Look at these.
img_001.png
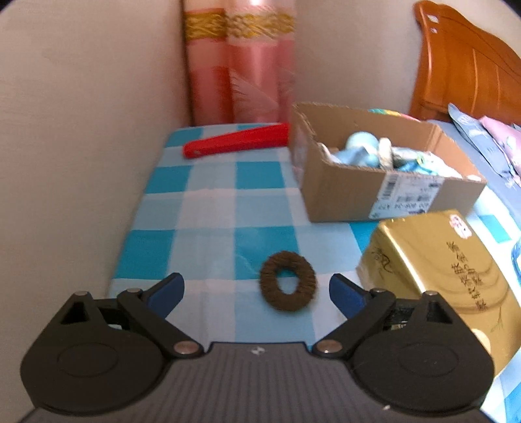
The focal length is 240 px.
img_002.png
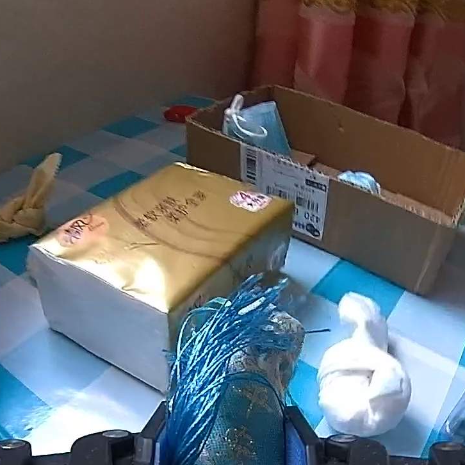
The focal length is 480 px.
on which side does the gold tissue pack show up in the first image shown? right
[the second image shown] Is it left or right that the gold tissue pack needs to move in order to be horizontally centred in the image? right
